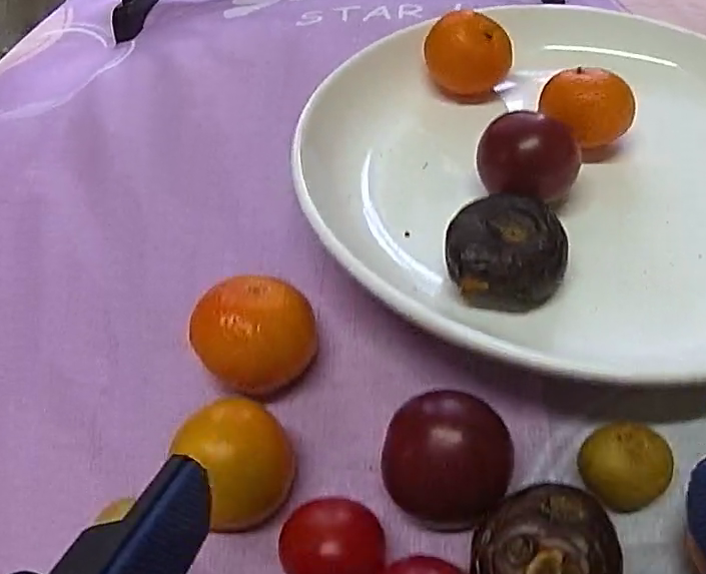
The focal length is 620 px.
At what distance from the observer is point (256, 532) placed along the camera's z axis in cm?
17.8

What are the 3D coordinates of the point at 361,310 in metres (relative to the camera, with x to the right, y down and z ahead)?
(0.003, 0.009, 0.231)

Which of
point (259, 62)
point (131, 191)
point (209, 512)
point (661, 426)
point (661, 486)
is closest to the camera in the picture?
point (209, 512)

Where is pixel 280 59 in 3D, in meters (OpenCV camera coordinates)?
(-0.048, -0.140, 0.364)

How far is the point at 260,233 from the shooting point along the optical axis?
26.5 centimetres

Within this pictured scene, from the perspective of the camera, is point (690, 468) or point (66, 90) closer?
point (690, 468)

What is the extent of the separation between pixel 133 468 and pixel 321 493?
0.222ft

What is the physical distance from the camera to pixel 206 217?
0.28 meters

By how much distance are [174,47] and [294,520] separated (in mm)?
353

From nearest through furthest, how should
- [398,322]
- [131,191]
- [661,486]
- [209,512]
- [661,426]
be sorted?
1. [209,512]
2. [661,486]
3. [661,426]
4. [398,322]
5. [131,191]

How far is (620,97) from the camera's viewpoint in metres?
0.24

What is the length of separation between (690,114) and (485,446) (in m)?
0.23

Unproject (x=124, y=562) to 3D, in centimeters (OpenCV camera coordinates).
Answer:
(-3.6, 4.1, 8.3)

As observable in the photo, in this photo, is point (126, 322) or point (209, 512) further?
point (126, 322)

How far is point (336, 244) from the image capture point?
204 millimetres

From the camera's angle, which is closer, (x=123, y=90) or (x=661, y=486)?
(x=661, y=486)

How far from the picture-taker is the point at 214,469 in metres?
0.17

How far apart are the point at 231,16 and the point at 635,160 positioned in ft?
1.03

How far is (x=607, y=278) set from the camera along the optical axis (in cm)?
21.7

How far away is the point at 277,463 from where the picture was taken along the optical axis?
0.563 feet

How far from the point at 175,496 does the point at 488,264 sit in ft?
0.43

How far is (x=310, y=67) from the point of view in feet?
1.16

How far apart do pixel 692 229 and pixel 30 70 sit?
1.515 feet
